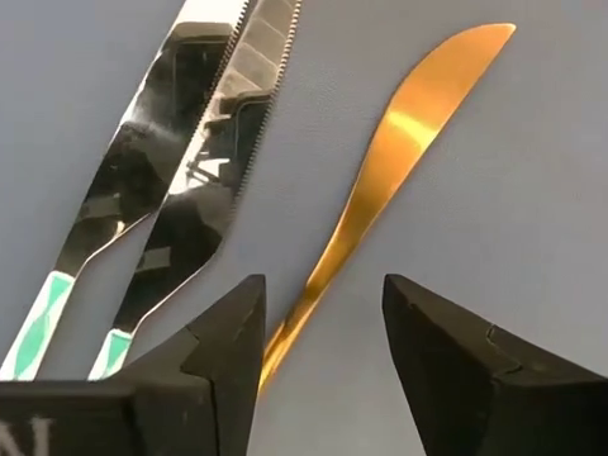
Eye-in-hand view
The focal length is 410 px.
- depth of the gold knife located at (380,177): 114 mm
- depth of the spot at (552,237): 118 mm
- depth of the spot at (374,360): 125 mm
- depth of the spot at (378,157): 113 mm
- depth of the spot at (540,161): 114 mm
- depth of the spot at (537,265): 119 mm
